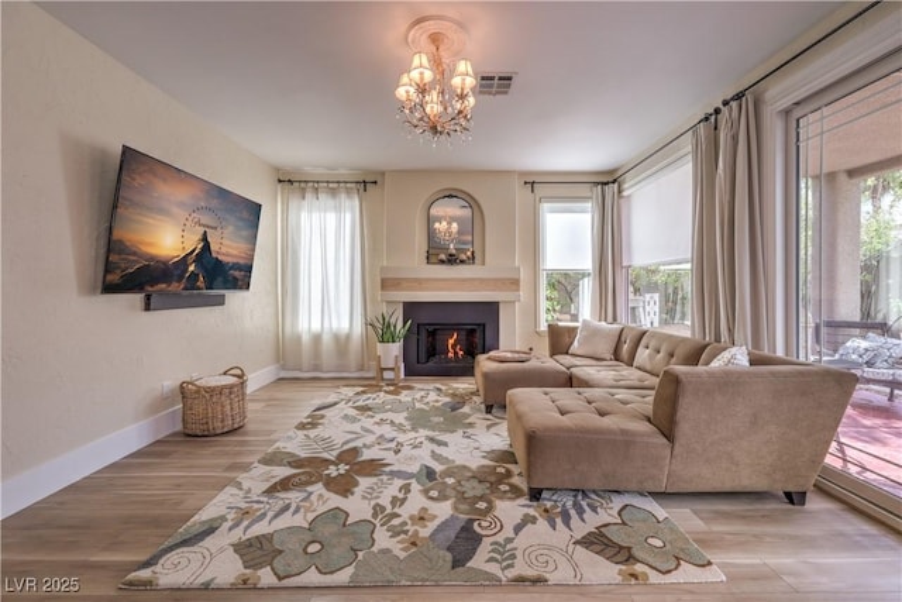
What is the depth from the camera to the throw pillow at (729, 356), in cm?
232.8
